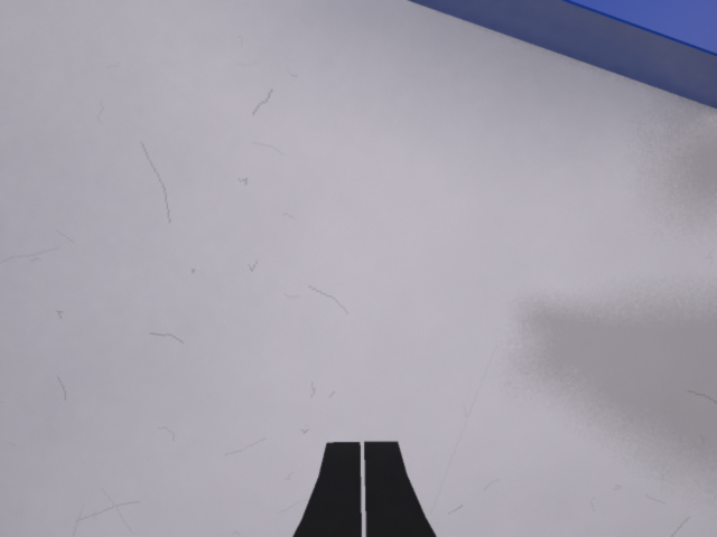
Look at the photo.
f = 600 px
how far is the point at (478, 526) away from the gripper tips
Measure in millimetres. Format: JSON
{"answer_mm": 188}
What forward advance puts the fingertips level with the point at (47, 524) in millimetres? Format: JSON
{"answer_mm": 121}
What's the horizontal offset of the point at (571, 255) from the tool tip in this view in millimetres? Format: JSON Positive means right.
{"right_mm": 81}
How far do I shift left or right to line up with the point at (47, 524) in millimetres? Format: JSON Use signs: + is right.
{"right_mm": -140}
